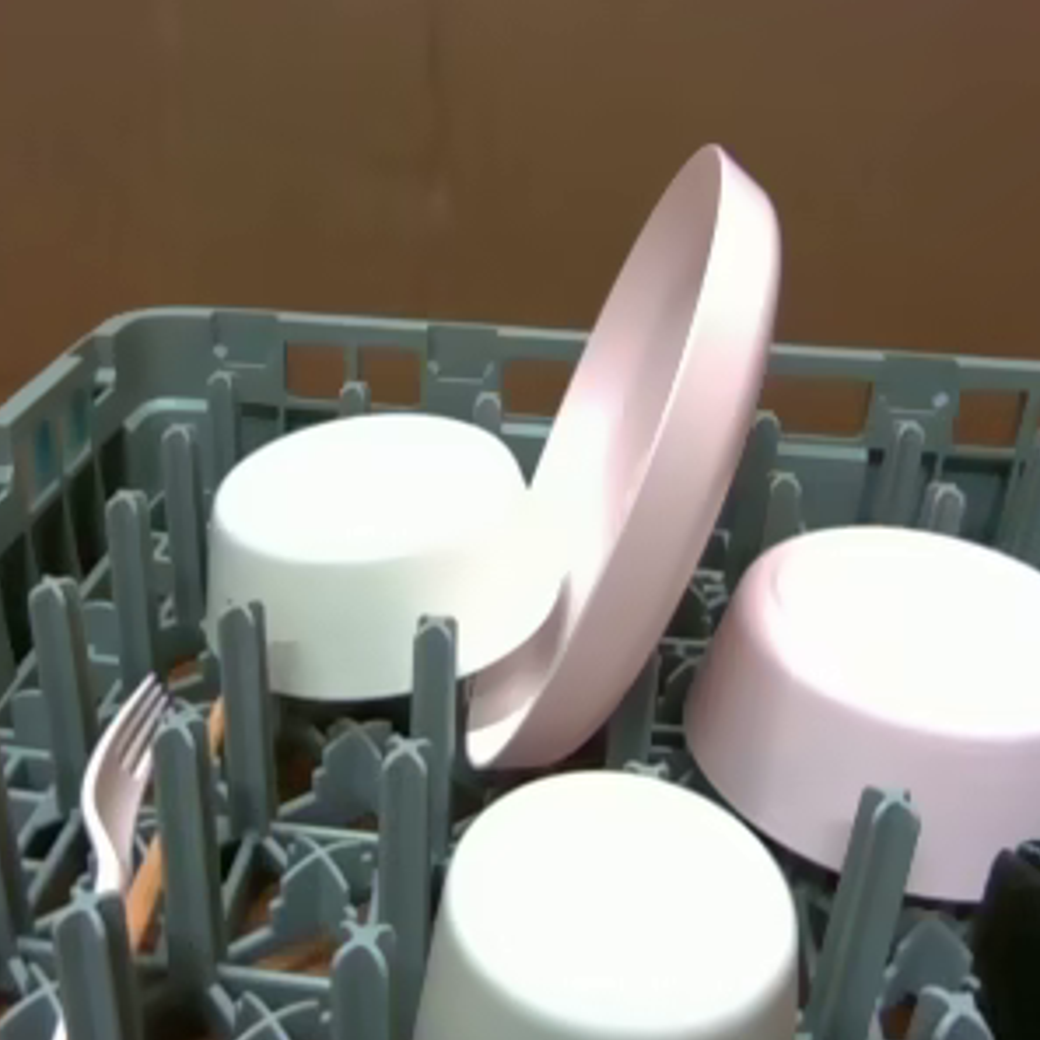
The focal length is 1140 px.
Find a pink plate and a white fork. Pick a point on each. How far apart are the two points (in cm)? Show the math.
Pink plate: pixel (691, 418), depth ≈ 23.4 cm
White fork: pixel (117, 772), depth ≈ 29.7 cm
Gap across the image ≈ 16.3 cm
Depth gap = 29.7 - 23.4 = 6.3 cm
Distance = √(gap across the image² + depth gap²) = √(16.3² + 6.3²) = 17.5 cm
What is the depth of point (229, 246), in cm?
62.7
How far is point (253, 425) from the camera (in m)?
0.508
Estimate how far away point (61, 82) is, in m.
0.606
